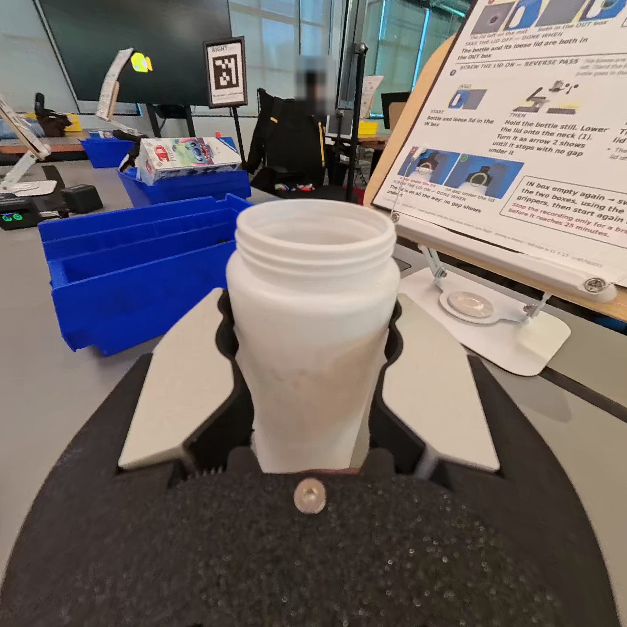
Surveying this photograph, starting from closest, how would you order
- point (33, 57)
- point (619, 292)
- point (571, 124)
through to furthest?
point (619, 292) → point (571, 124) → point (33, 57)

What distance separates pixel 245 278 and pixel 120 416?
0.052 metres

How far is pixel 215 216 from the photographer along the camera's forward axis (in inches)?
19.67

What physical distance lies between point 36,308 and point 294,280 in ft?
1.586

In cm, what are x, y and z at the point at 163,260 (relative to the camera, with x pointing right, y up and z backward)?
(-16.0, 5.7, -28.1)

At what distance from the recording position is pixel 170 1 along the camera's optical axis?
259.0cm

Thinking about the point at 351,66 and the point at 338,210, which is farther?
the point at 351,66

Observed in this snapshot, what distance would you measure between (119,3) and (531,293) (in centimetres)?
419.4

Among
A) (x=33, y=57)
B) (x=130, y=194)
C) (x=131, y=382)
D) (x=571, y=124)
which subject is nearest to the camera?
(x=131, y=382)

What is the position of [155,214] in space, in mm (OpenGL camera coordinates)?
(-262, 164, -436)

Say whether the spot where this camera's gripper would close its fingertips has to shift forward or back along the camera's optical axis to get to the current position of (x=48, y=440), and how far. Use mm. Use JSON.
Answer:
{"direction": "forward", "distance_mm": 85}

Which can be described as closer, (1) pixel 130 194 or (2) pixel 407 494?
(2) pixel 407 494

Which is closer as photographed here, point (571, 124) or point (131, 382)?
point (131, 382)

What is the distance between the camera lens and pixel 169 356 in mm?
85

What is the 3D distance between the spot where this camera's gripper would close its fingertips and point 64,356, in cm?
33.4

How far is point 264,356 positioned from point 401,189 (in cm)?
31.4

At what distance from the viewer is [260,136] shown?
1.761 m

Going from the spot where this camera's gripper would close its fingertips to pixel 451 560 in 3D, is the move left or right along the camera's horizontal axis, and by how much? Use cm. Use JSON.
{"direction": "right", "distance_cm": 2.2}

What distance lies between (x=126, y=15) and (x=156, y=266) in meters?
3.878

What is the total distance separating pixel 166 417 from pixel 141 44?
4.096 meters

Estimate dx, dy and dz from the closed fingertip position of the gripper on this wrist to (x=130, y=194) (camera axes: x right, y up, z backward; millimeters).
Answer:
(-508, 321, -588)

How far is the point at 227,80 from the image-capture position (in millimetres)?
1486

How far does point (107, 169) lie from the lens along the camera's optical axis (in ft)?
4.018

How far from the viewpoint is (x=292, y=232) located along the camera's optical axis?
119mm

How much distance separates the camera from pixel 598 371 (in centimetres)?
31.1

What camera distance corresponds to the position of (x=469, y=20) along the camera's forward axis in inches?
11.78

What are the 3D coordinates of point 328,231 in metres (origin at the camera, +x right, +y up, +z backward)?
(0.007, 0.038, -0.121)
